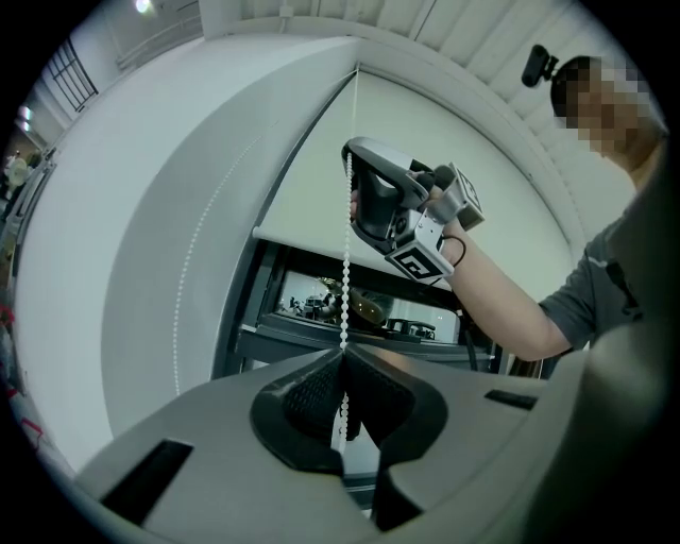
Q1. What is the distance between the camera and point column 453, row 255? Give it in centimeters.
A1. 16.7 cm

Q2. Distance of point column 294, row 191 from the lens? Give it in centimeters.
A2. 32.4 cm

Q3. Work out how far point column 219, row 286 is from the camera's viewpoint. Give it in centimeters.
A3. 25.9 cm

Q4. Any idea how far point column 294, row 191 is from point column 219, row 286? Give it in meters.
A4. 0.248 m

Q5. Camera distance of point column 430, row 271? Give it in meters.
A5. 0.165 m

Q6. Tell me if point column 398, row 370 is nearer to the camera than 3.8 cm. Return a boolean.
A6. False

